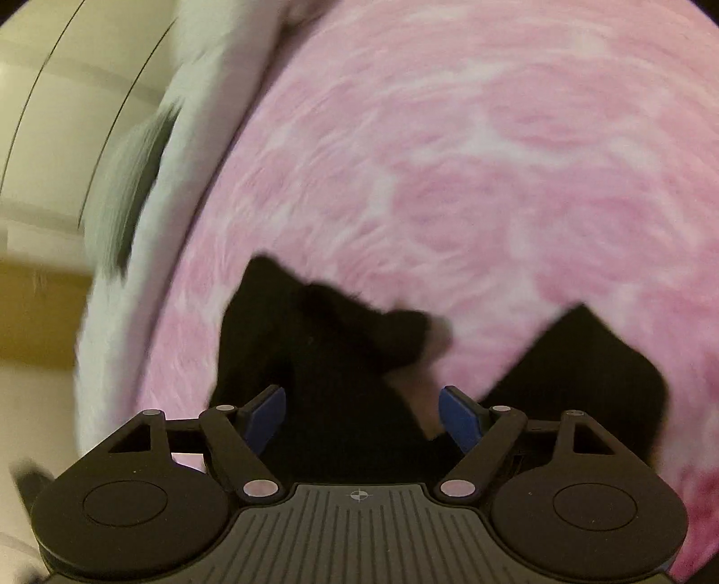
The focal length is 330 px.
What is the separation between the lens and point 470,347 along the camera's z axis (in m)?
0.248

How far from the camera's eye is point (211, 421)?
0.084 metres

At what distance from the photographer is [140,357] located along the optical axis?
69.4 cm

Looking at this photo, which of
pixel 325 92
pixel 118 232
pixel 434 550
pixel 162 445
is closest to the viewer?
pixel 434 550

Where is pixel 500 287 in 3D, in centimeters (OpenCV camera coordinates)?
(10.7, -2.0, 23.9)

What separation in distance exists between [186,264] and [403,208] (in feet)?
1.564

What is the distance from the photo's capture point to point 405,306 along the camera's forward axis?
29.5 centimetres

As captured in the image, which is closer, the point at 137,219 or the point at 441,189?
the point at 441,189

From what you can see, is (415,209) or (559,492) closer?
(559,492)

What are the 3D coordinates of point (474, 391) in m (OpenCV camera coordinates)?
(0.087, 0.059, 0.240)

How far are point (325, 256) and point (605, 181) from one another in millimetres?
290

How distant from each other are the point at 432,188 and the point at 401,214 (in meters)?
0.040

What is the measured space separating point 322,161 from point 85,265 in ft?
6.540

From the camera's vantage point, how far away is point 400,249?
12.07 inches

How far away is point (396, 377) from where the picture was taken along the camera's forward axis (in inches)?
10.71

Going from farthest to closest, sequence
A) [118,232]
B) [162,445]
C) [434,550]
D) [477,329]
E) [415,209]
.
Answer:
[118,232]
[415,209]
[477,329]
[162,445]
[434,550]

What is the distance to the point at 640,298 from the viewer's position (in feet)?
0.548

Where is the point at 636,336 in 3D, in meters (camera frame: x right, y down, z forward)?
(0.184, 0.015, 0.166)

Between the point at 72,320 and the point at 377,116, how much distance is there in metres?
2.323

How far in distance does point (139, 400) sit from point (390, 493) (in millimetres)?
896

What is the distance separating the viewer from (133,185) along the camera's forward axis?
56.3 centimetres

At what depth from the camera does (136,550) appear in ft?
0.110
